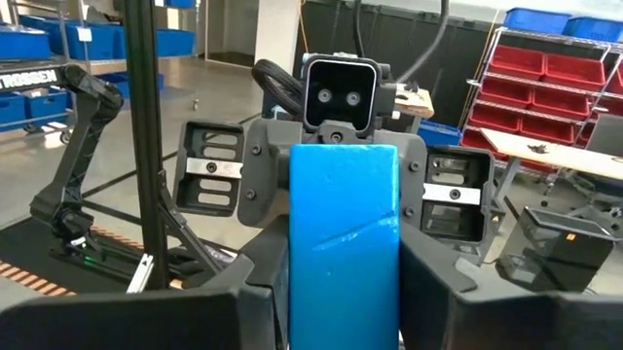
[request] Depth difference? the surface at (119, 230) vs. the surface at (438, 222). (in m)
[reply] 1.88
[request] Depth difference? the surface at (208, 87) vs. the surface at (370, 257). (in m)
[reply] 4.83
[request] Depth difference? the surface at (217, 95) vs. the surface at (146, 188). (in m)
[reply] 4.17
